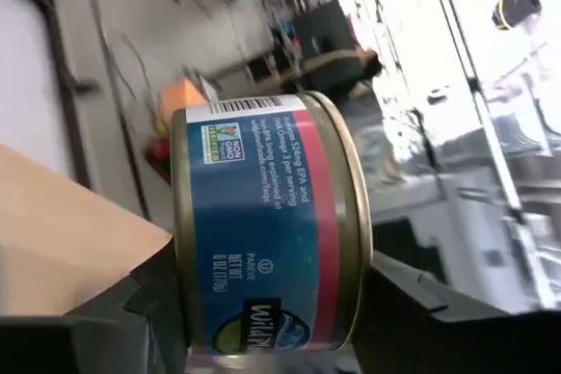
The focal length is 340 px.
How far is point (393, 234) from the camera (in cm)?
370.3
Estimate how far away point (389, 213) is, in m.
3.709
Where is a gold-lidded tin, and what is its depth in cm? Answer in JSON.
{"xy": [271, 191], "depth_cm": 8.1}
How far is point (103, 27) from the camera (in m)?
2.152
